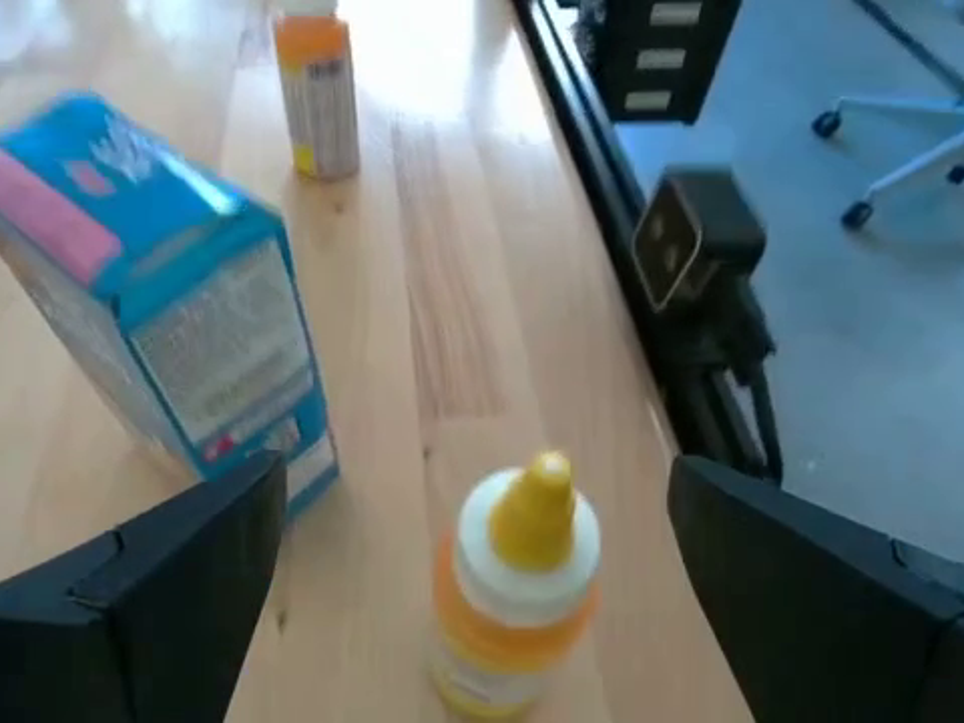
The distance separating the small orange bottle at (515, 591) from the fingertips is 0.9 inches.
